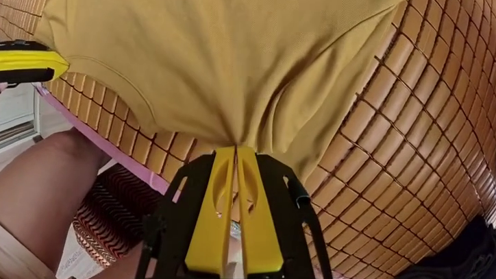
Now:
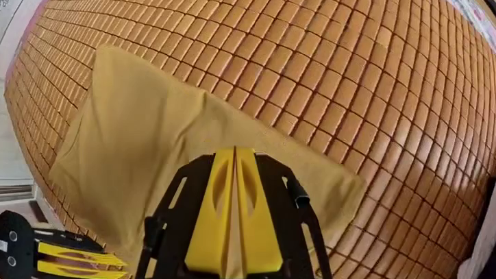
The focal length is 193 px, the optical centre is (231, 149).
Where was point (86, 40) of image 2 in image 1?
out of view
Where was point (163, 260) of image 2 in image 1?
on the gripper
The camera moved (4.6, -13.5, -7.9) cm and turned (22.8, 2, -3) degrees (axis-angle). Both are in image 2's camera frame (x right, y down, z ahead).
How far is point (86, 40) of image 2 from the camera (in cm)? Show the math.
Match in image 1: out of view, so can't triangulate
Estimated depth ≈ 32.9 cm
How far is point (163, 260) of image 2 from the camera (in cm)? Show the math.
Match in image 1: it moves with the camera, so can't triangulate
Estimated depth ≈ 5.8 cm
